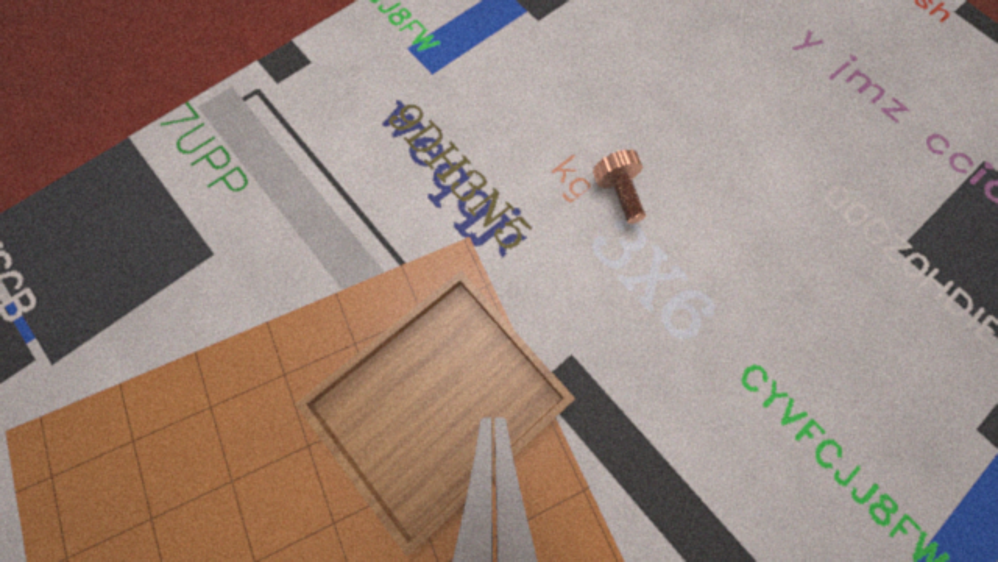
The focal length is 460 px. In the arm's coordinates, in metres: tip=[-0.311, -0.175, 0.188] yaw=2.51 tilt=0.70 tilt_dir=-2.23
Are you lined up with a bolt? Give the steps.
Bolt: pixel (621, 177)
Where the gripper would land, going straight down: (489, 422)
Gap right in the image ≈ 0.067 m
Gap up in the image ≈ 0.116 m
Image right, in the arm's axes = (cos(yaw), sin(yaw)) = (cos(2.51), sin(2.51)) = (-0.807, 0.590)
Image up, in the arm's axes = (-sin(yaw), cos(yaw)) = (-0.590, -0.807)
Move = gap right × image right + gap up × image up = 0.067 × (-0.807, 0.590) + 0.116 × (-0.590, -0.807) = (-0.123, -0.054) m
Target = tip + move = (-0.311, -0.175) + (-0.123, -0.054) = (-0.434, -0.229) m
Length of the move = √((-0.123)² + (-0.054)²) = 0.134 m
Lined up (within 0.02 m)? 0.134 ≥ 0.02, so no
